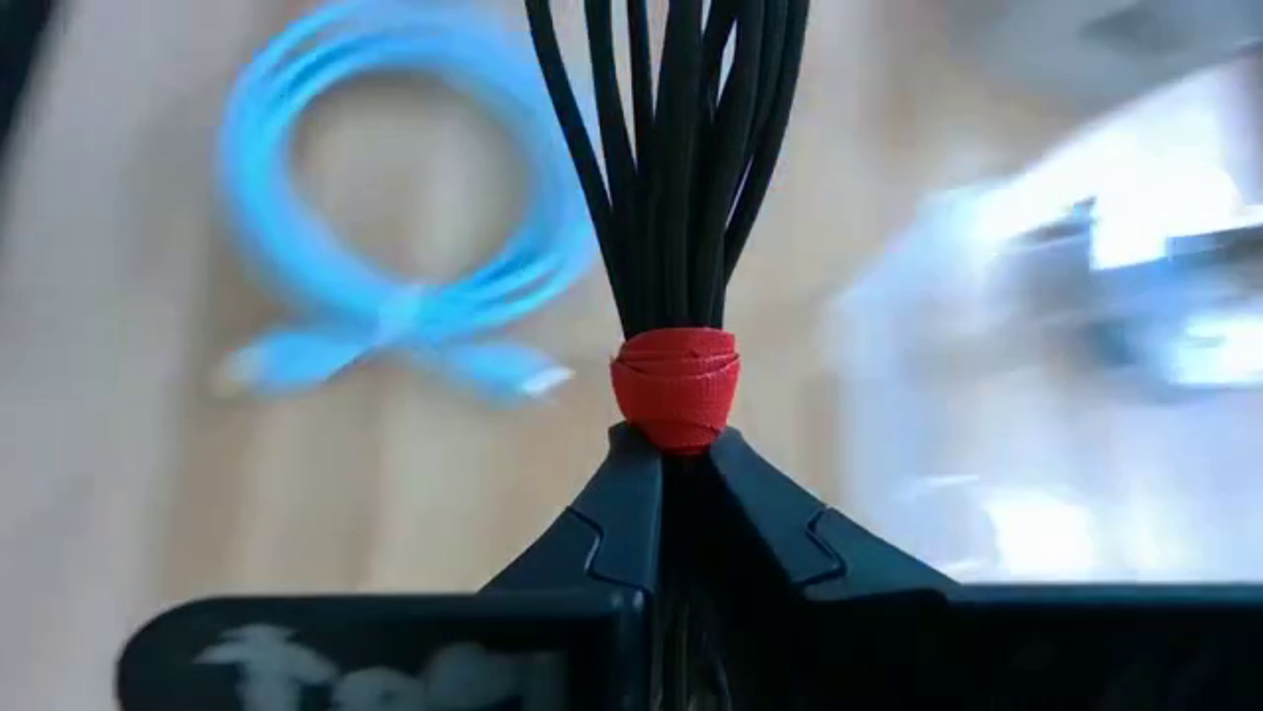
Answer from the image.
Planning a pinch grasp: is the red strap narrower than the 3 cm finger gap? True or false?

true

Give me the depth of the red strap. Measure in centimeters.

Its depth is about 10 cm.

